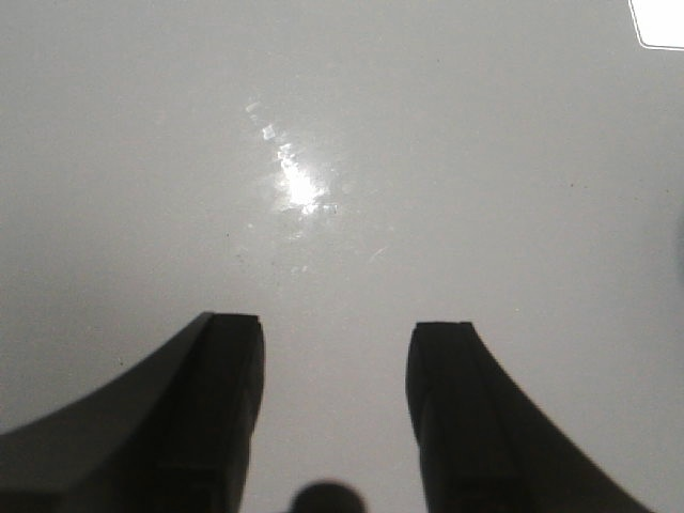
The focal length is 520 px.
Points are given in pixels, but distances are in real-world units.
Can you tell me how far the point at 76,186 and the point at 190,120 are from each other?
0.088 metres

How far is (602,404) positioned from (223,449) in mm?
284

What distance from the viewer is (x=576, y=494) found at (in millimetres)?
68

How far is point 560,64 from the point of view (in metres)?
0.407

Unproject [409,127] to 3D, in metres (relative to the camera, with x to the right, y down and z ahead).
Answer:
(0.048, -0.076, 0.378)

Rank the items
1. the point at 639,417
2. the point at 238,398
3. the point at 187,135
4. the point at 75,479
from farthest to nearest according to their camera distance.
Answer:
the point at 187,135
the point at 639,417
the point at 238,398
the point at 75,479

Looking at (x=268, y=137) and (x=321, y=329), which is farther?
(x=268, y=137)

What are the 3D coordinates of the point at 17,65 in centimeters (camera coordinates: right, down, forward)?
(-24.1, -12.4, 39.1)

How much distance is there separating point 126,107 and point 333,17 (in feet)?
0.573

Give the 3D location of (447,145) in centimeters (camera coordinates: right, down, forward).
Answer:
(7.4, -6.2, 37.2)

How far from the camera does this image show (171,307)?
1.039 ft

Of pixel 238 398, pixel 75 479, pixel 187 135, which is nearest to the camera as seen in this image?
pixel 75 479

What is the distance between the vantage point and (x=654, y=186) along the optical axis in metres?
0.363

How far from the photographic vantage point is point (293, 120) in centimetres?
37.8

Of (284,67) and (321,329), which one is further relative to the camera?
(284,67)

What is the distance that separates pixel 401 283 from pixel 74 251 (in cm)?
20.5

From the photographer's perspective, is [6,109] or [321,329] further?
[6,109]

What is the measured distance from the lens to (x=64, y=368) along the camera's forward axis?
0.300 m

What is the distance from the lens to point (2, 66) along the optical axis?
391 millimetres

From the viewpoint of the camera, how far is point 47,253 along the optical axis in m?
0.329

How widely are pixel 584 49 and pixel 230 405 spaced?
0.424 meters

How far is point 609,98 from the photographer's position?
39.5 cm

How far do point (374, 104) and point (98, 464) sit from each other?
1.141ft
